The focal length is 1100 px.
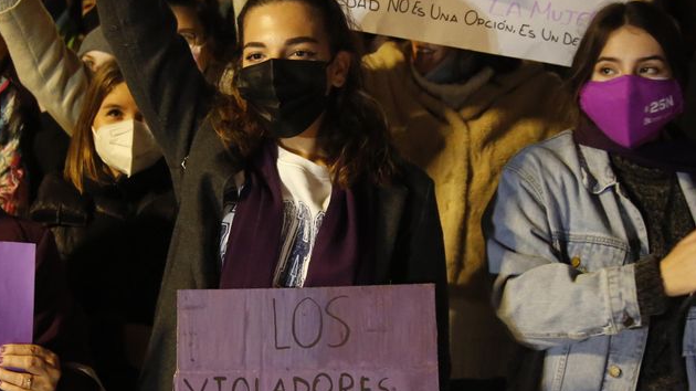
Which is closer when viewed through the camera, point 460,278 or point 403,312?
point 403,312

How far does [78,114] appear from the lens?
11.5ft

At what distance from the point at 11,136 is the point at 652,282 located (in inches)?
88.9

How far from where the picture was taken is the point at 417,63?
3.36 meters

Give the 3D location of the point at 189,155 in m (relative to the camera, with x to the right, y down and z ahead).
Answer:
(-0.36, -0.09, 2.47)

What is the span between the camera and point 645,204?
2673mm

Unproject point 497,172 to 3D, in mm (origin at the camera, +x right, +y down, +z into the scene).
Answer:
(432, -66, 3196)

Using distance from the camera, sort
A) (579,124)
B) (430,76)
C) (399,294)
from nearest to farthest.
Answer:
(399,294) < (579,124) < (430,76)

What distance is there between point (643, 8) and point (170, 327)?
1370mm

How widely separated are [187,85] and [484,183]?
0.99 meters

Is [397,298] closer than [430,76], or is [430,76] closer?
[397,298]

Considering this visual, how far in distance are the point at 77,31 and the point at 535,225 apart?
12.1ft

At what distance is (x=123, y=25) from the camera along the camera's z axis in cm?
253

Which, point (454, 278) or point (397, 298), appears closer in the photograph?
point (397, 298)

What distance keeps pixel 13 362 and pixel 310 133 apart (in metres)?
0.82

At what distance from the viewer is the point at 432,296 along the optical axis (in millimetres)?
2255

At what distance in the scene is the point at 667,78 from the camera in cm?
266

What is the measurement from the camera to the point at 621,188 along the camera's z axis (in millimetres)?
2670

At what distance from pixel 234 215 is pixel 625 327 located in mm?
887

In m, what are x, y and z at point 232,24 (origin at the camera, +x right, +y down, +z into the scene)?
(-0.56, -0.82, 5.24)

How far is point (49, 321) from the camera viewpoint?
8.09 ft

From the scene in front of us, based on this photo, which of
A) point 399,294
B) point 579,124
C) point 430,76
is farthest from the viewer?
point 430,76

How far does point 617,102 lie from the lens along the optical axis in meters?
2.61
